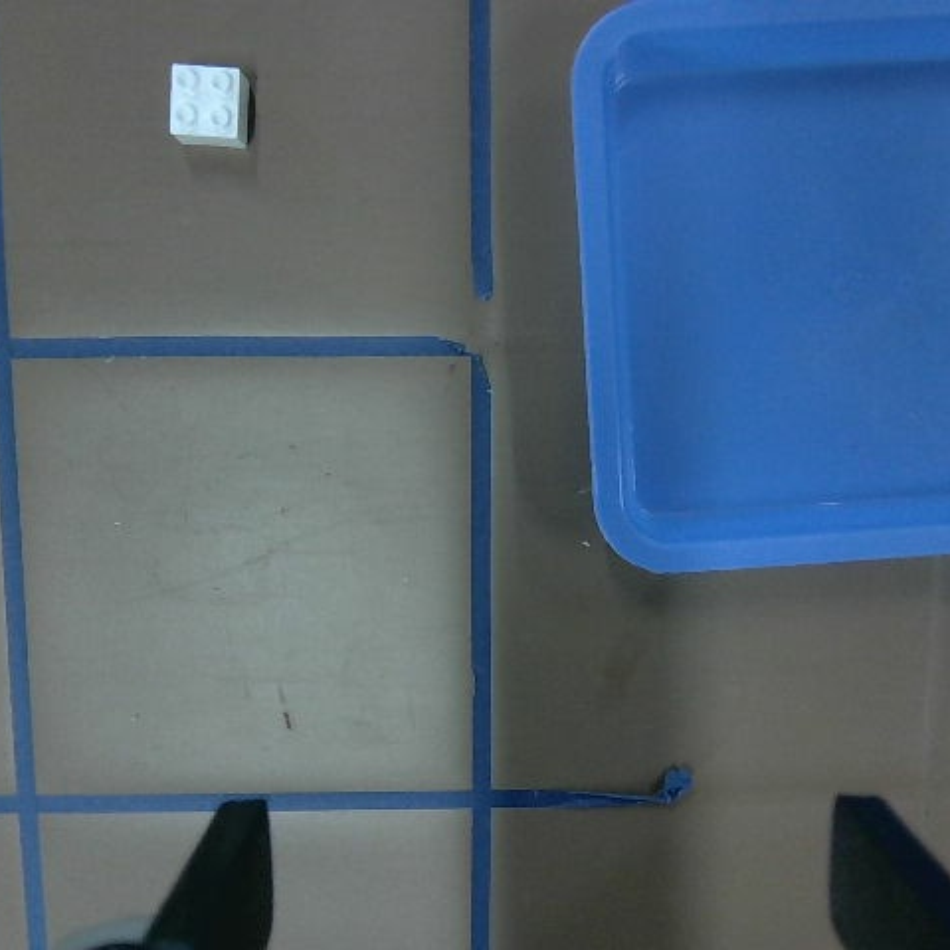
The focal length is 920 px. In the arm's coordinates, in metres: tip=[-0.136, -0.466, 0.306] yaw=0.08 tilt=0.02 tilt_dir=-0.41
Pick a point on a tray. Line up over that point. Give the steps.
Tray: at (846, 212)
Going straight down, the gripper lands at: (499, 521)
Gap right in the picture ≈ 0.174 m
Gap up in the picture ≈ 0.154 m
Picture right, in the arm's axes = (cos(yaw), sin(yaw)) = (cos(0.08), sin(0.08)) = (0.997, 0.080)
Picture up, in the arm's axes = (-sin(yaw), cos(yaw)) = (-0.080, 0.997)
Move = gap right * picture right + gap up * picture up = 0.174 * (0.997, 0.080) + 0.154 * (-0.080, 0.997) = (0.161, 0.167) m
New position = tip + move = (-0.136, -0.466) + (0.161, 0.167) = (0.025, -0.299) m
Distance to move = sqrt(0.161^2 + 0.167^2) = 0.232 m
Lined up before moving (within 0.02 m)? 0.232 >= 0.02, so no
